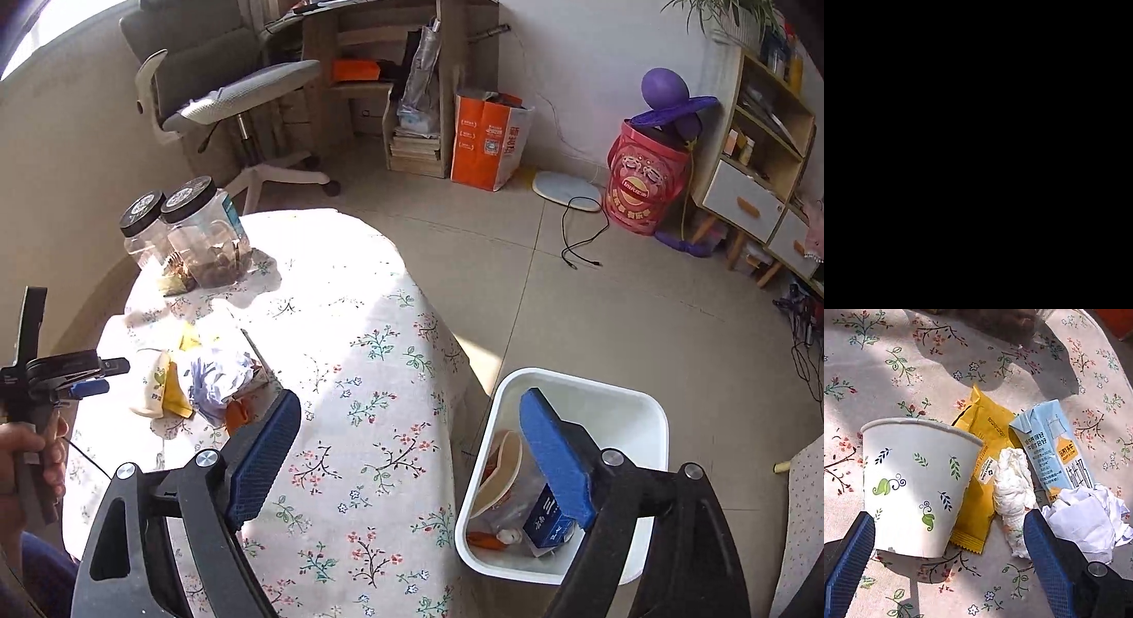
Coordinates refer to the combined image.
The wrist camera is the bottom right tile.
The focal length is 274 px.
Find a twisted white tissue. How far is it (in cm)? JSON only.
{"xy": [1013, 496], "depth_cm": 20.4}
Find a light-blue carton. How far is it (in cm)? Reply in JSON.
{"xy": [1057, 449], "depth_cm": 22.0}
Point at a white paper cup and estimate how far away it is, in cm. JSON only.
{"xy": [917, 485], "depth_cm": 15.9}
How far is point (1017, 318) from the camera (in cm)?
27.9
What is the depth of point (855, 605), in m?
0.173
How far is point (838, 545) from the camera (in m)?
0.089
